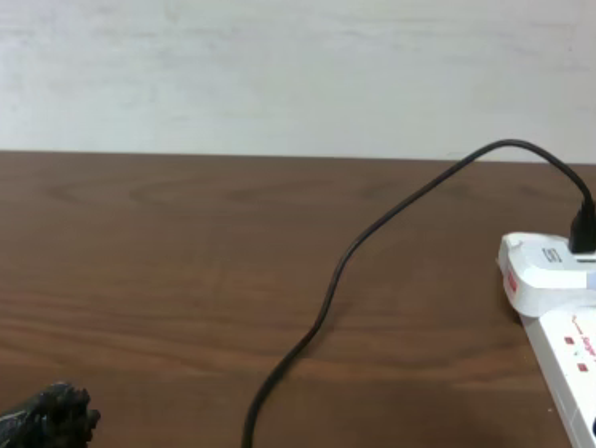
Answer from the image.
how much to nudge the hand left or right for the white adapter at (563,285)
0.145 m right, roughly.
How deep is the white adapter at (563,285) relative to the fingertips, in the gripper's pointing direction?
It's 0.211 m.
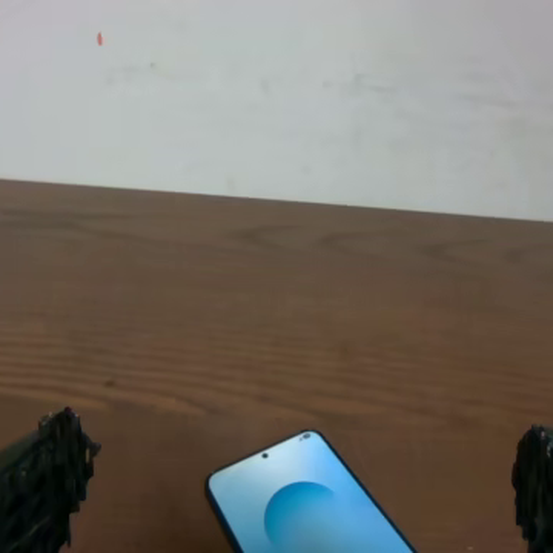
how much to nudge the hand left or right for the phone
0.004 m left, roughly.
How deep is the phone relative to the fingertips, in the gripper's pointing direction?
It's 0.109 m.
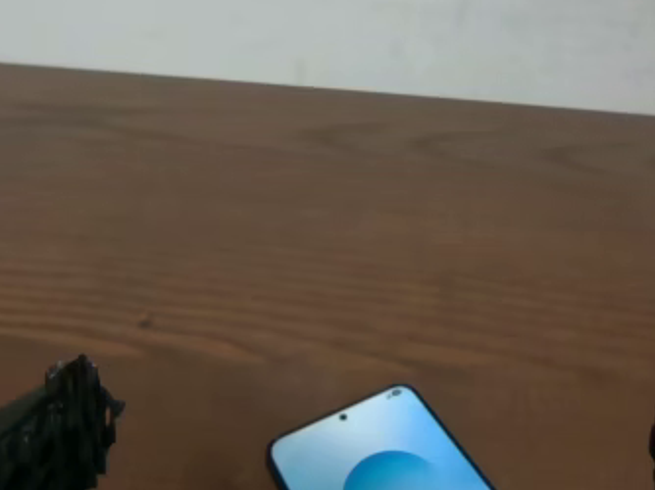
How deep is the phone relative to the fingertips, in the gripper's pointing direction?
It's 0.108 m.
